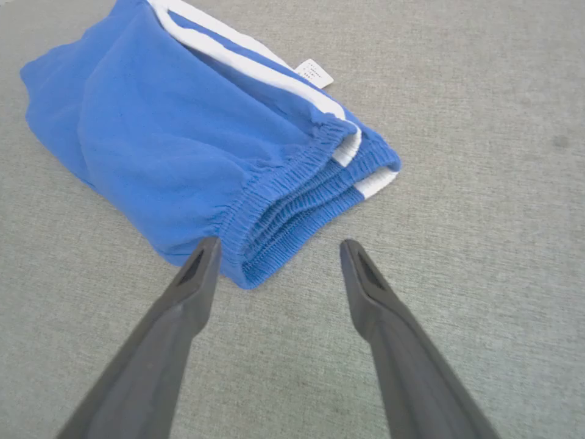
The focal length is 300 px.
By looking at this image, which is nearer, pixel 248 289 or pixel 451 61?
pixel 248 289

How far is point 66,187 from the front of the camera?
0.213 metres

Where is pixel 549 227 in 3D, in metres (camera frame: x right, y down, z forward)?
(0.132, 0.004, 0.162)

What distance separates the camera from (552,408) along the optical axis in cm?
13.7

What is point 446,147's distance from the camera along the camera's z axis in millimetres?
186

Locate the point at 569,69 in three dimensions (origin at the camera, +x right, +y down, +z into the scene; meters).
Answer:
(0.181, -0.098, 0.202)

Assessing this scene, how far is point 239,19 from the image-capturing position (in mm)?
266

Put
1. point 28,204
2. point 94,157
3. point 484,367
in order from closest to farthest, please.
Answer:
point 484,367, point 94,157, point 28,204

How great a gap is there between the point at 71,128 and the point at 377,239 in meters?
0.220

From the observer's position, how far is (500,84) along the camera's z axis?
201 millimetres

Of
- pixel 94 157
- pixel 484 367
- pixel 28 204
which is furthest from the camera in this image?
pixel 28 204

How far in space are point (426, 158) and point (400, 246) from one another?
0.058m

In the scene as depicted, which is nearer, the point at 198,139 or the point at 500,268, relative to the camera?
the point at 500,268

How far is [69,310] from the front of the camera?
18.3 cm

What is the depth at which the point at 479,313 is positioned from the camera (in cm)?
15.3

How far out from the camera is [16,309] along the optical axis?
190 millimetres

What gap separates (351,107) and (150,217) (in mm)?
147

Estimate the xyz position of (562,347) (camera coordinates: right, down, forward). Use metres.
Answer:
(0.124, 0.059, 0.143)

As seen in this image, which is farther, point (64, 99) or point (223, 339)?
point (64, 99)

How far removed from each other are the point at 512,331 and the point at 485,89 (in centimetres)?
14.7

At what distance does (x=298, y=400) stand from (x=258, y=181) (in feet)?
0.369

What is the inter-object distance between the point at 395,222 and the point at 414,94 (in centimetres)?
9.3

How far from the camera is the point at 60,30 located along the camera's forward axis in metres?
0.310
